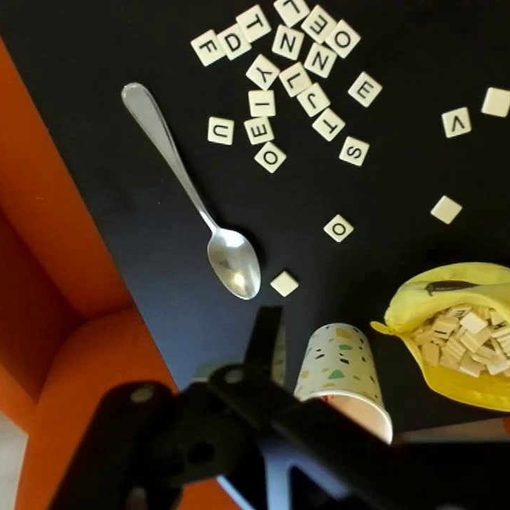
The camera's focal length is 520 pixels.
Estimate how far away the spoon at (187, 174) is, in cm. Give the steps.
Physical size: about 19.8 cm
Endpoints: (139, 84), (253, 296)
Size in the image = sqrt((253 - 139)^2 + (296 - 84)^2) = 241 px
Distance = focal length * physical size / size in the image = 520 * 19.8 / 241 = 42.7 cm
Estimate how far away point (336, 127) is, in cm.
40.3
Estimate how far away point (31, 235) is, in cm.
100.4
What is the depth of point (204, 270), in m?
0.472
